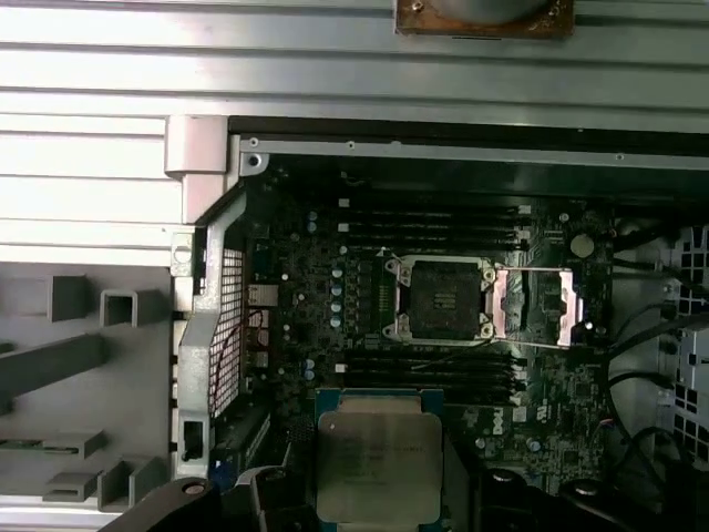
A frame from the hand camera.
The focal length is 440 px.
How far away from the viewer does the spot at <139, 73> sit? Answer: 397 millimetres.
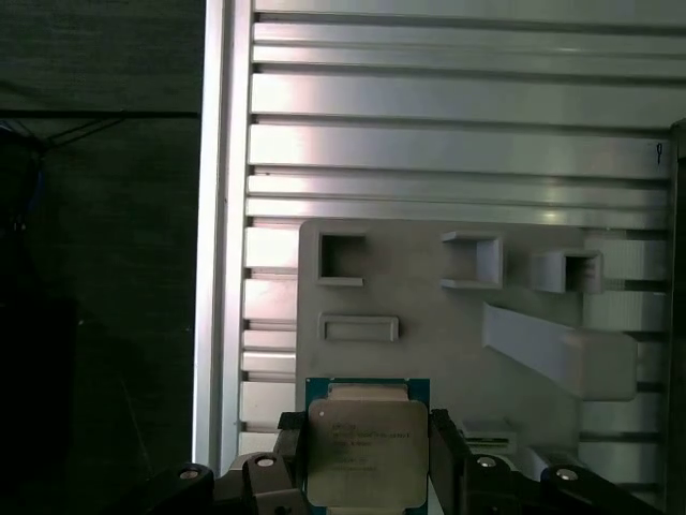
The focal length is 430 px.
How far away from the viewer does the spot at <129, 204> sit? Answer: 1187 millimetres.
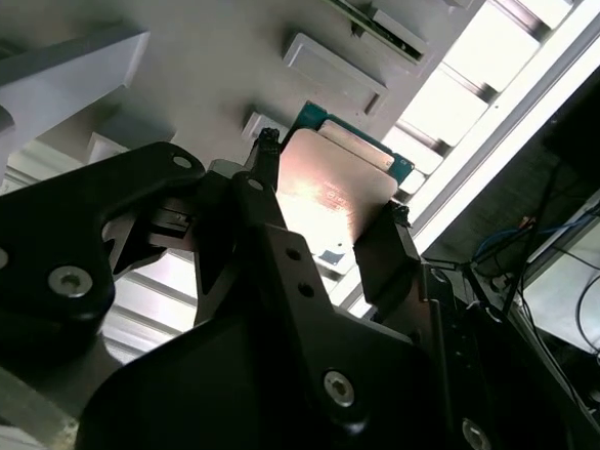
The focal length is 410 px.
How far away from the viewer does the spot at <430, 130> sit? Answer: 247 millimetres.
